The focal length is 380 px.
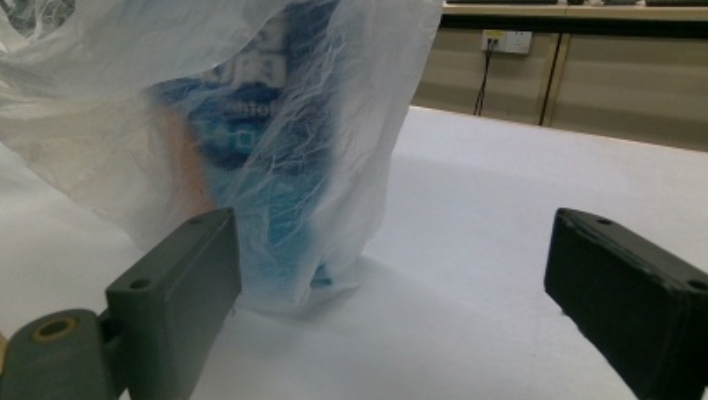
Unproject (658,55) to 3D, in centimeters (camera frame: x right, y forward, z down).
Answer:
(100.2, 123.4, -47.8)

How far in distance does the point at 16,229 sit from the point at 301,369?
11.07 inches

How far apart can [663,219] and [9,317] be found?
45.7 cm

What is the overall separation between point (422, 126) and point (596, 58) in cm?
120.1

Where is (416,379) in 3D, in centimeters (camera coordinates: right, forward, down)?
(3.1, 18.3, 8.7)

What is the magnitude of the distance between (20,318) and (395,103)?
252mm

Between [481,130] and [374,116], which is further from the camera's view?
[481,130]

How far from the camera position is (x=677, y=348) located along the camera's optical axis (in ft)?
0.207

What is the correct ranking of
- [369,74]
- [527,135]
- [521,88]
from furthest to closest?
[521,88], [527,135], [369,74]

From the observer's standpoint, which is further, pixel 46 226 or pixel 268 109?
pixel 46 226

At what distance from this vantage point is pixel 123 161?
0.742ft

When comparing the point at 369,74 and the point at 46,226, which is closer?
the point at 369,74

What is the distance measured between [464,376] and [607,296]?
12.6 centimetres

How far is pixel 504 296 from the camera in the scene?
22.9cm

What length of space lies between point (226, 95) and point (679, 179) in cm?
40.3

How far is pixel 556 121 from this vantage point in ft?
4.832

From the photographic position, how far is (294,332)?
0.688 feet

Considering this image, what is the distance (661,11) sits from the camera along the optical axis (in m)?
1.175

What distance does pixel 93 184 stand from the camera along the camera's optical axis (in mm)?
240

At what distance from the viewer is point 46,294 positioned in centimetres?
24.3

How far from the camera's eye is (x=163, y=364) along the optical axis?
0.066 meters

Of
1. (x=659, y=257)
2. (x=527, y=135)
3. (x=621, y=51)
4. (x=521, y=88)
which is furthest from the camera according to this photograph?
(x=521, y=88)

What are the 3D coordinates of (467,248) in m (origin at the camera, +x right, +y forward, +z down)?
(0.081, 0.270, 0.035)
